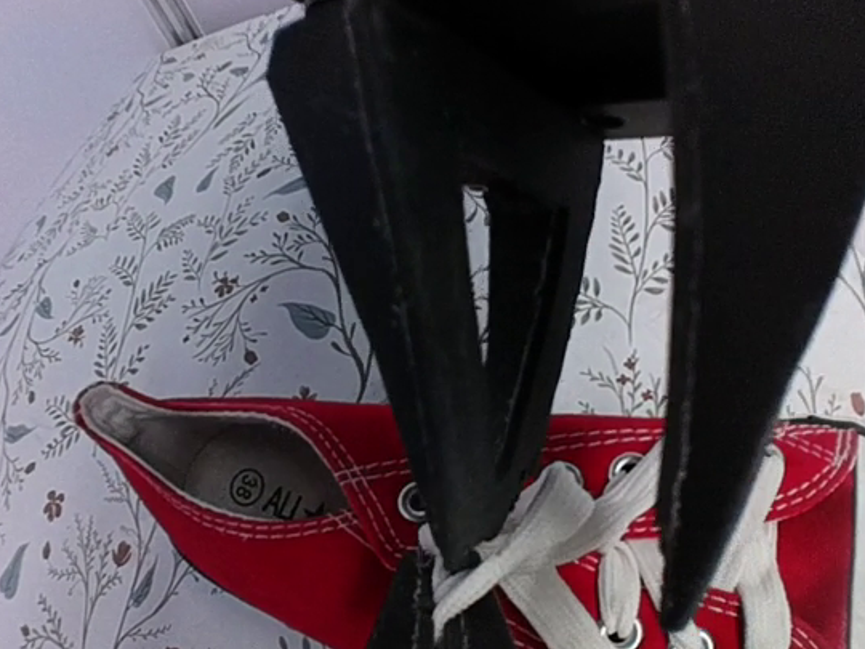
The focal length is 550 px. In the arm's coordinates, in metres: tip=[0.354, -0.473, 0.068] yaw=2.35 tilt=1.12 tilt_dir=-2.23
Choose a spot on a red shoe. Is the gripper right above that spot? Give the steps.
Red shoe: pixel (289, 499)
Going straight down, the gripper lands at: (499, 601)
Error right in the picture ≈ -0.062 m
Error up in the picture ≈ 0.030 m
Picture right, in the arm's axes = (cos(yaw), sin(yaw)) = (cos(2.35), sin(2.35)) = (-0.703, 0.711)
Picture up, in the arm's axes = (-sin(yaw), cos(yaw)) = (-0.711, -0.703)
Move = error right * picture right + error up * picture up = -0.062 * (-0.703, 0.711) + 0.030 * (-0.711, -0.703) = (0.022, -0.065) m
Goal = tip + move = (0.354, -0.473) + (0.022, -0.065) = (0.376, -0.538) m
Distance to move = sqrt(0.022^2 + (-0.065)^2) = 0.069 m
Lined up (within 0.02 m)? 0.069 >= 0.02, so no
